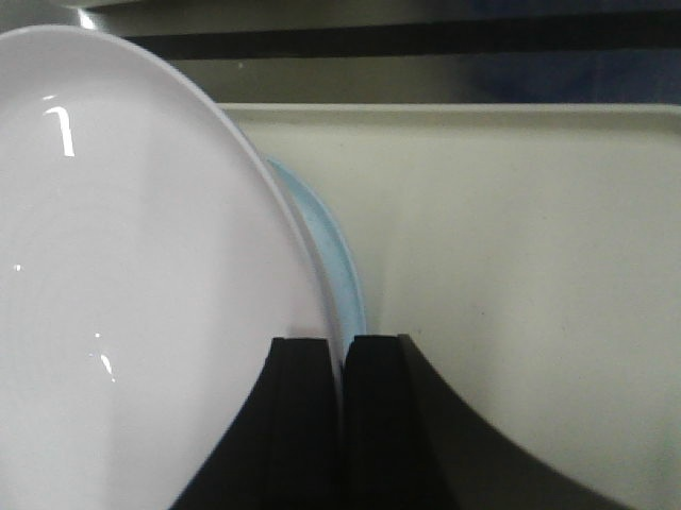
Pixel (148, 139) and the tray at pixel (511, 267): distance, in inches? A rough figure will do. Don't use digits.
Five inches
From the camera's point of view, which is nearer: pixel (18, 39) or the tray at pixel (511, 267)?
Pixel (18, 39)
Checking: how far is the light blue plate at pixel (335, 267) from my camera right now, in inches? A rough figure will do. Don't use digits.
Eight inches
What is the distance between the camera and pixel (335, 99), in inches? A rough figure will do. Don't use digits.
Ten inches
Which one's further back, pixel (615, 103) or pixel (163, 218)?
Pixel (615, 103)
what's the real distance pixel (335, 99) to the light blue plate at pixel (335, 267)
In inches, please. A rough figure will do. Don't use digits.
Three inches
